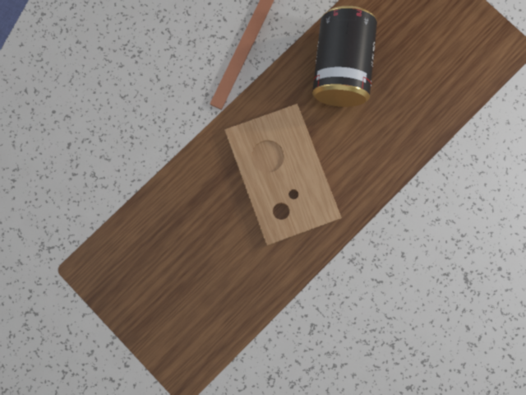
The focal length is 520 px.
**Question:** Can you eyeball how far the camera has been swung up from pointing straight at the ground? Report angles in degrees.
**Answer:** 7°

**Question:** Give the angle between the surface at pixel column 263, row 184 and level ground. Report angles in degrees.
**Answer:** 0°

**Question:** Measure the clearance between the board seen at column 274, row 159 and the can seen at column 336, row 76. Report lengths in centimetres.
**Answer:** 2.5 cm

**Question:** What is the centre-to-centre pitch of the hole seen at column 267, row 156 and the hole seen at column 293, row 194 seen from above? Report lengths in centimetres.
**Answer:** 6.1 cm

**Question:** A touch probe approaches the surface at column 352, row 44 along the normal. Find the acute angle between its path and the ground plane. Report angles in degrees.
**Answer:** 84°

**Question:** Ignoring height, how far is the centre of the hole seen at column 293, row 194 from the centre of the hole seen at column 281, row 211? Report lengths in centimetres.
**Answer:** 2.8 cm

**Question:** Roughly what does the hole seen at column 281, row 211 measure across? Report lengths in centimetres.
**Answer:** 2.3 cm

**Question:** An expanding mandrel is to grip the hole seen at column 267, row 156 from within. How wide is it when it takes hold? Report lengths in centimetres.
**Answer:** 4.4 cm

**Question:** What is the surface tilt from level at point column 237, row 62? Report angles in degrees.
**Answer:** 1°

